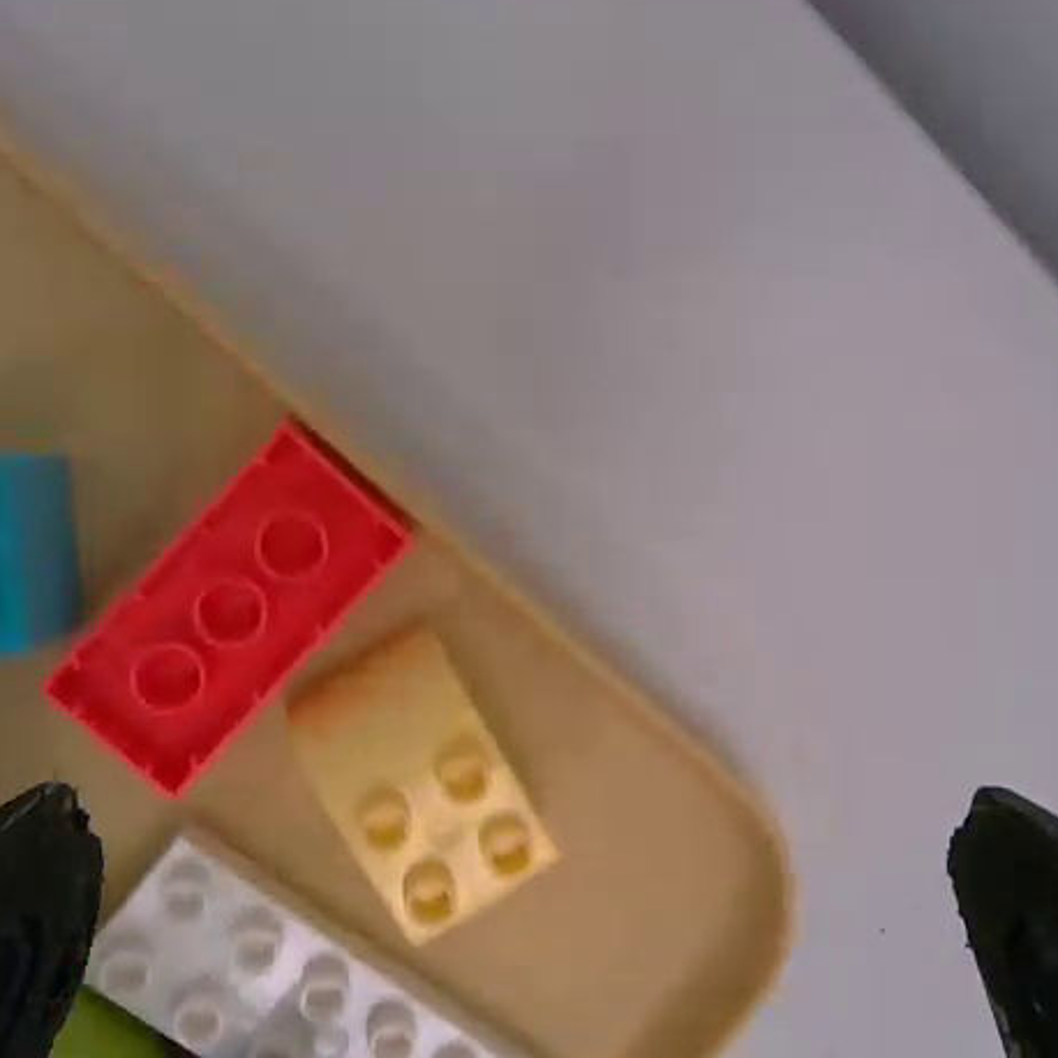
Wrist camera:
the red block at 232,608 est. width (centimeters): 3.2
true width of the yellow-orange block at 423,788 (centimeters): 3.4
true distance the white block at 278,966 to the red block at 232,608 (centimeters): 7.0
